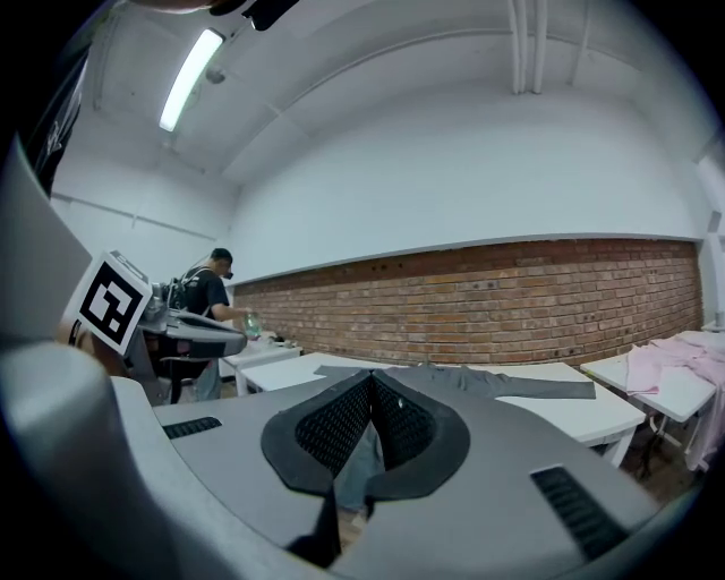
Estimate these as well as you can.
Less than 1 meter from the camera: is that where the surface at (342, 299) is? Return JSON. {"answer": false}
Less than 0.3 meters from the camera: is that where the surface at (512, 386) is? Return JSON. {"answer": false}
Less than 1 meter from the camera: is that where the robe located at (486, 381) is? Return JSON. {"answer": true}
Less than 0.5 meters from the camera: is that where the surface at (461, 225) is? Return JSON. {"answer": false}
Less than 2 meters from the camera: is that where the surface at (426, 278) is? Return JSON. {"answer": true}
